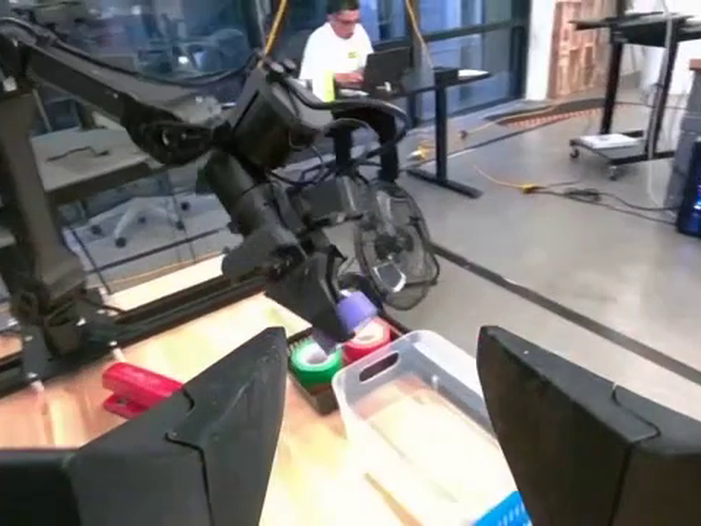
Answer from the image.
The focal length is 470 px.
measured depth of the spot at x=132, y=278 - 108.5 inches
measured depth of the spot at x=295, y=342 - 23.7 inches
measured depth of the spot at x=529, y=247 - 105.7 inches
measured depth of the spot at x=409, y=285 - 84.2 inches
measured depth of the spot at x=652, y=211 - 115.9 inches
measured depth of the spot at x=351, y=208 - 16.1 inches
